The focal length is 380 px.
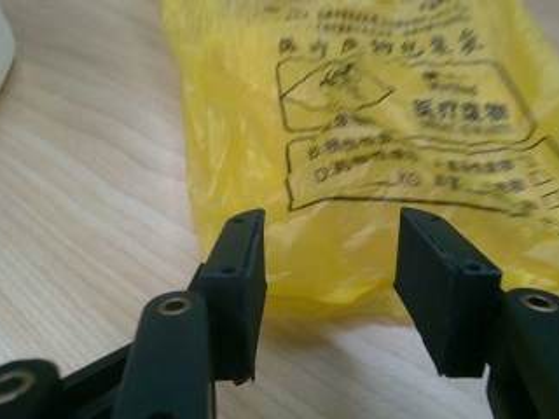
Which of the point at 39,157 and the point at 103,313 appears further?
the point at 39,157

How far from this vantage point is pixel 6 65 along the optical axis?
19.4cm

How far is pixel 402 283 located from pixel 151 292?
0.087m

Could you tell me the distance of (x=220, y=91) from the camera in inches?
7.35

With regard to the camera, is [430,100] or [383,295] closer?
[383,295]

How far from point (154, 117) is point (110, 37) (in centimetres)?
7.8

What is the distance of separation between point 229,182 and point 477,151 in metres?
0.121

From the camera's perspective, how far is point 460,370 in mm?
75

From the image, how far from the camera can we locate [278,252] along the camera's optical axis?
0.127 m

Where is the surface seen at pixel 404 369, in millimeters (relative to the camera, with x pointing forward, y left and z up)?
(122, -41, -53)

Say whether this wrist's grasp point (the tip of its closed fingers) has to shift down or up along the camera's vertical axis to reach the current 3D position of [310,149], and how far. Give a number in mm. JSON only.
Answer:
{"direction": "up", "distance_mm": 36}

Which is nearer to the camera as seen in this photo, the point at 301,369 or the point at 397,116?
the point at 301,369

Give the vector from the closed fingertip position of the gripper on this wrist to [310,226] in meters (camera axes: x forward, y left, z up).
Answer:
(0.026, 0.003, 0.002)

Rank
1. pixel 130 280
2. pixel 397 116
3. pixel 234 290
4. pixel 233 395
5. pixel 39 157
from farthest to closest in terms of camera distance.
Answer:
pixel 397 116, pixel 39 157, pixel 130 280, pixel 233 395, pixel 234 290

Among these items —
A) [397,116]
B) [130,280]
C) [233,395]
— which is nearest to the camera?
[233,395]

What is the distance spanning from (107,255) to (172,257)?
0.077 ft

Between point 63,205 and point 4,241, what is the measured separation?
23mm

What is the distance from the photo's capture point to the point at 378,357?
12.4cm

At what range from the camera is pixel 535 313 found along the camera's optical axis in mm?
63

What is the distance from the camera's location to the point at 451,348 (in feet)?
0.240

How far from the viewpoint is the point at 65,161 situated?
169mm

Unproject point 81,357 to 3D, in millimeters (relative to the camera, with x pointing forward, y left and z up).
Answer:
(122, 62, -47)

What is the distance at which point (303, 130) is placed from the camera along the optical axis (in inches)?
6.95

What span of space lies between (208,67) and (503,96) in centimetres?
16.2

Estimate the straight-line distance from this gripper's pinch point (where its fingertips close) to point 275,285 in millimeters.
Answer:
21

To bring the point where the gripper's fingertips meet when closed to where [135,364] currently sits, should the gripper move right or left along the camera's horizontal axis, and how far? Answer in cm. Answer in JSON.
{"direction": "left", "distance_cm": 3.5}

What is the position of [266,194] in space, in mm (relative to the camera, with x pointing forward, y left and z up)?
(154, 5, 6)
